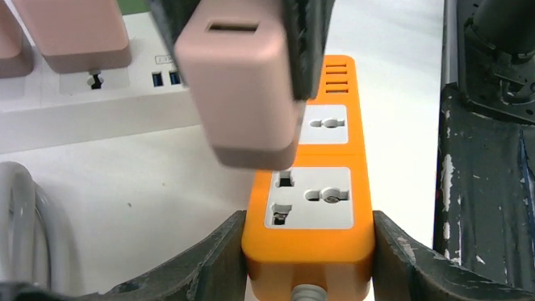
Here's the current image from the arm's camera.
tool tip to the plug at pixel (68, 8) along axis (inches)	3.3
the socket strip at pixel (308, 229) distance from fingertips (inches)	0.9
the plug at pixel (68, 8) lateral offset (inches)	4.5 to the left
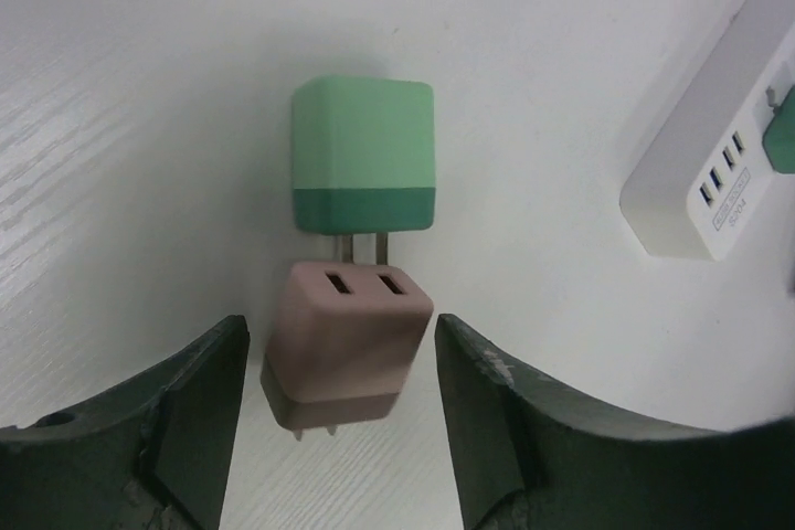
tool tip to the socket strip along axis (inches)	3.2
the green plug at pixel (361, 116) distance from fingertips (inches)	2.5
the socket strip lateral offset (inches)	6.2 to the right
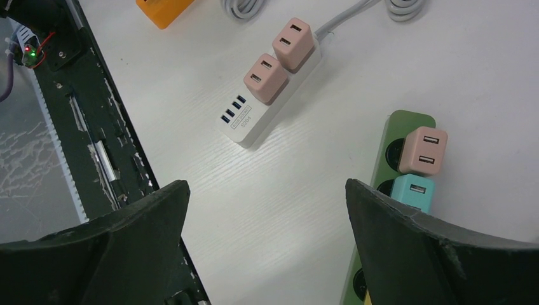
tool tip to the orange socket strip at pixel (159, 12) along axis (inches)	13.1
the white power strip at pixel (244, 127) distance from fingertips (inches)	7.5
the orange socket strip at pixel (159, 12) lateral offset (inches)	6.2 to the left
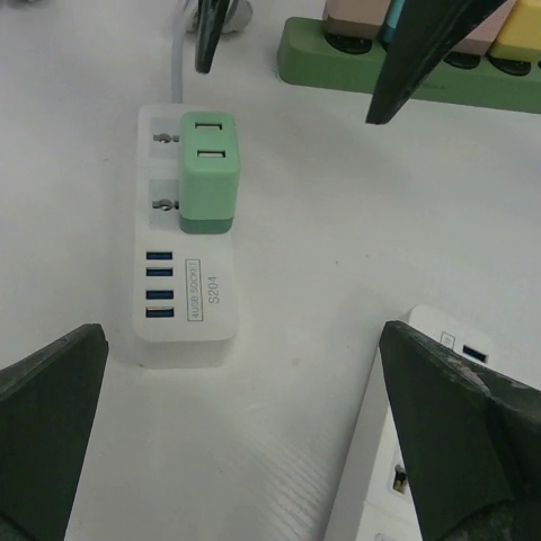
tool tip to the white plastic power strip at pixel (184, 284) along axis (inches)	2.4
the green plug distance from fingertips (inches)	3.6
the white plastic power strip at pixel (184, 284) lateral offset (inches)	1.1 to the left
